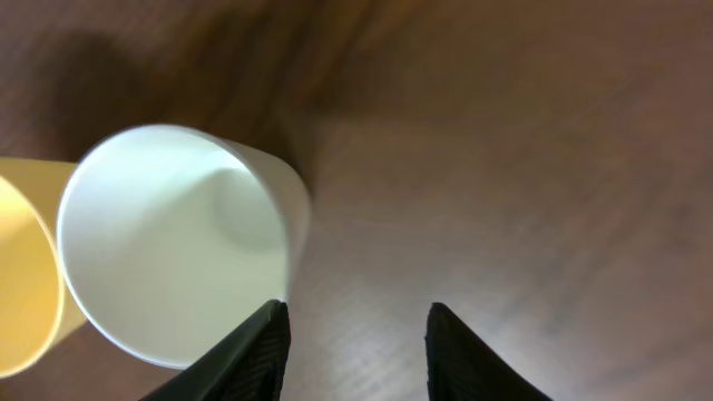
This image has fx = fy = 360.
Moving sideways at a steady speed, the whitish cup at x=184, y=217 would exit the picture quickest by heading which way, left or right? left
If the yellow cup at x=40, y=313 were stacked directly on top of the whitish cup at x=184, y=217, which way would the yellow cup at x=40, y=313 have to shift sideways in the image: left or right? right
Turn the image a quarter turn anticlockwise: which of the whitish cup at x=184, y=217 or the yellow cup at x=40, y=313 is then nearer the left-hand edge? the whitish cup
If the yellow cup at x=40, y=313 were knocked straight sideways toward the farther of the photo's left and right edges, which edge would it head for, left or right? right
